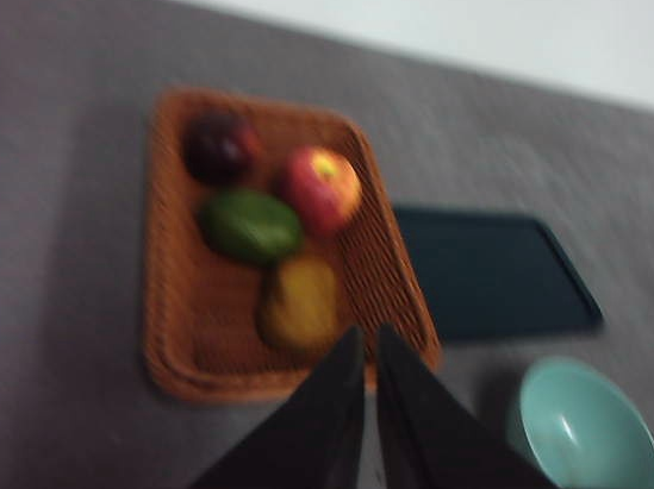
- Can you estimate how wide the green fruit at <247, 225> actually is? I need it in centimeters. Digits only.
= 5.4
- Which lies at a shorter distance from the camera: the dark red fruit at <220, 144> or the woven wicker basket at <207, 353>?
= woven wicker basket
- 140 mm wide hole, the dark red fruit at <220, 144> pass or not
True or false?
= true
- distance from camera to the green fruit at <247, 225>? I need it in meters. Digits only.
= 0.404
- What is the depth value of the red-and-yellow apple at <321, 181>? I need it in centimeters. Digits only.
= 44.3
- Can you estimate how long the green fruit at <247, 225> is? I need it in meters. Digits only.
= 0.081
